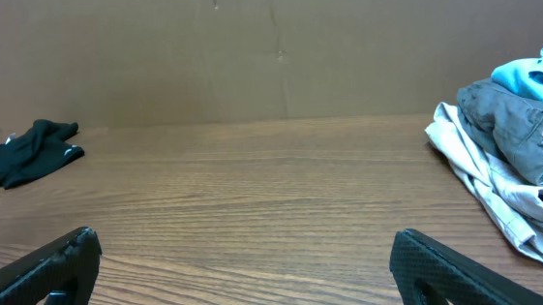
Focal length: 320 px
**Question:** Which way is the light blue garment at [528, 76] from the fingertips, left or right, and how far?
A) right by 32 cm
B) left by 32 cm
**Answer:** A)

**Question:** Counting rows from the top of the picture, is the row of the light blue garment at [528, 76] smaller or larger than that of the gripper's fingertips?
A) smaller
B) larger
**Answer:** A)

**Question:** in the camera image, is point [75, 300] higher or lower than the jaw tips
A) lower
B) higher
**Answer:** A)

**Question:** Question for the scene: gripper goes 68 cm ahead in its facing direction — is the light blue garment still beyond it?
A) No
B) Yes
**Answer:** A)

